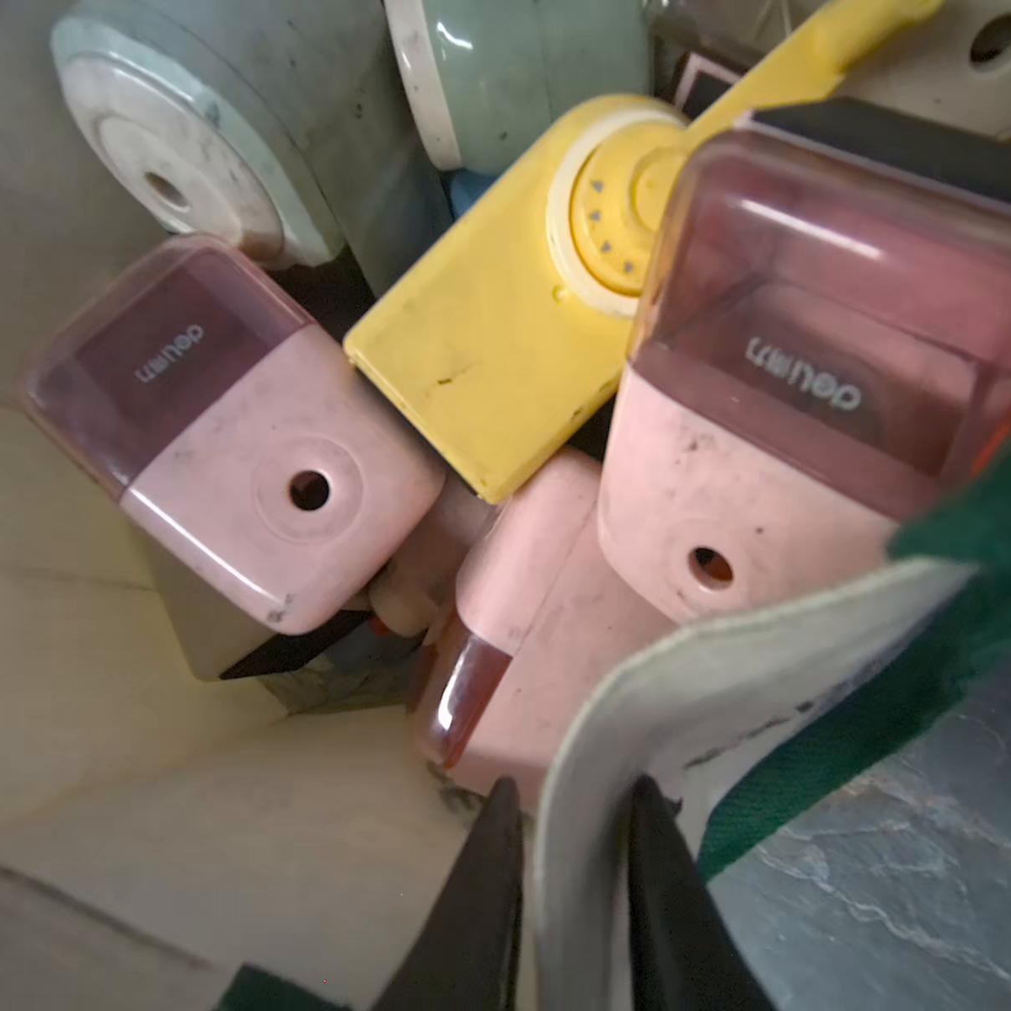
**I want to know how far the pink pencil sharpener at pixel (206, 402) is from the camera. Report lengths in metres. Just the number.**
0.118

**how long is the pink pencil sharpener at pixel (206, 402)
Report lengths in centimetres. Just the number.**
7.8

